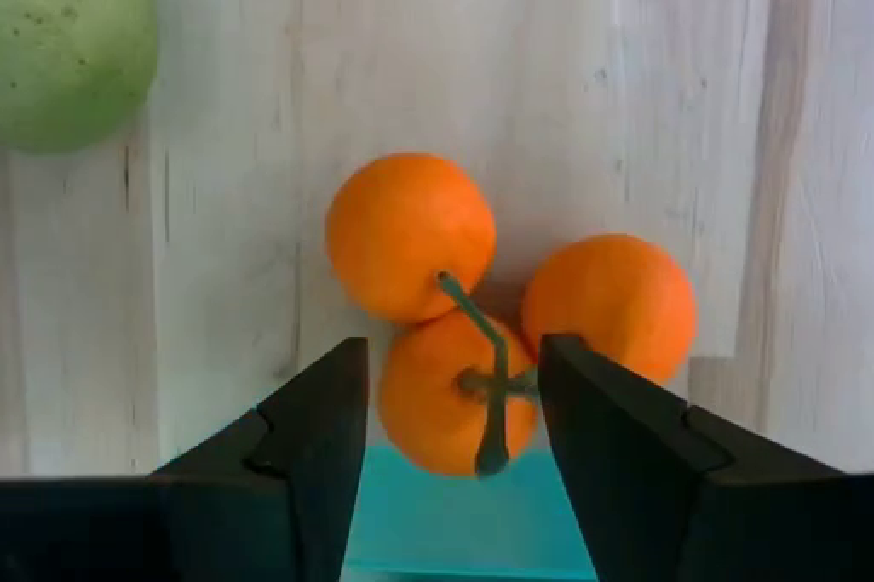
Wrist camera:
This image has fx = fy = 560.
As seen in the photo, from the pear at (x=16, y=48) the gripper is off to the right.
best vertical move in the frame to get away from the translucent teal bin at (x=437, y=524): up
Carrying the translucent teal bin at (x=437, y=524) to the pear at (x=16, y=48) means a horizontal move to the left in the frame.
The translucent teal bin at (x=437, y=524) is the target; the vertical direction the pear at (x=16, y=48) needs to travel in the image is down.
